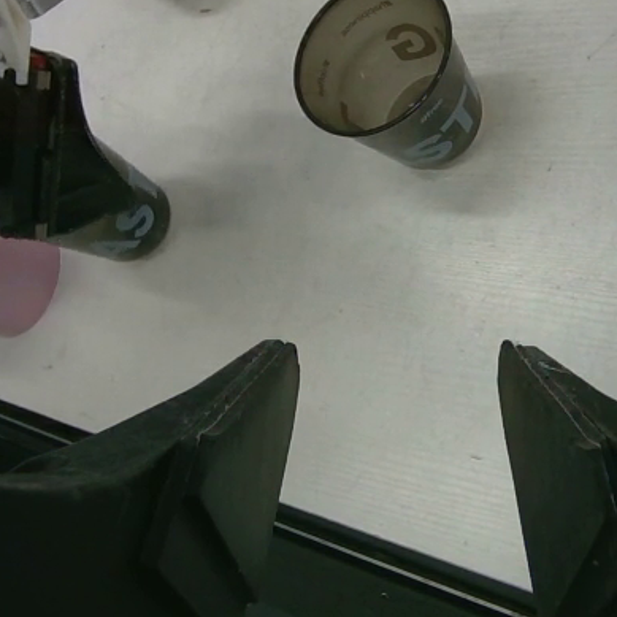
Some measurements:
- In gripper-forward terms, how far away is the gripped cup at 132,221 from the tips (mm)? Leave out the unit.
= 210
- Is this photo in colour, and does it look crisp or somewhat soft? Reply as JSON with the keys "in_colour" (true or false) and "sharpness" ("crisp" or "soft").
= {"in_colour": true, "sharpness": "soft"}
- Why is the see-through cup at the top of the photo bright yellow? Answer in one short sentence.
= The cup isn't bright yellow; it is a smoky grey-brown.
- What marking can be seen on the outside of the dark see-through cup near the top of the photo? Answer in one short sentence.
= It has large pale letters printed on it, including an S and a T.
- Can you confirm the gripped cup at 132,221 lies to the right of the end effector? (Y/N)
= N.
